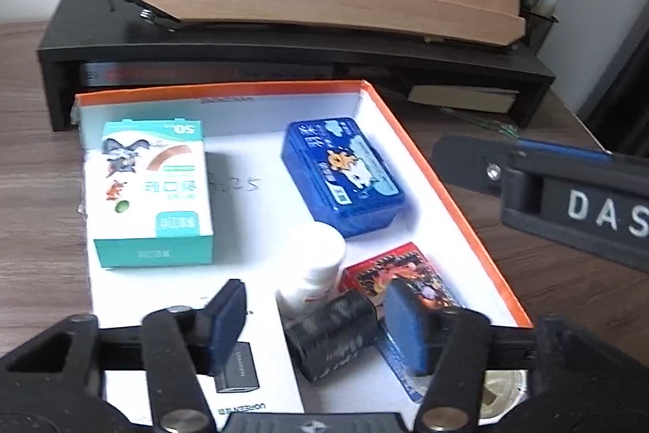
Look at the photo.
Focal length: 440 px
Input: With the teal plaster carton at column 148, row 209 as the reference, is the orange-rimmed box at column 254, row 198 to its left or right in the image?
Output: right
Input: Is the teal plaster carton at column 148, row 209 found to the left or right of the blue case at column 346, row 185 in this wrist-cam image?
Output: left
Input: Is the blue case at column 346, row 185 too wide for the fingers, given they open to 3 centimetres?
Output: yes
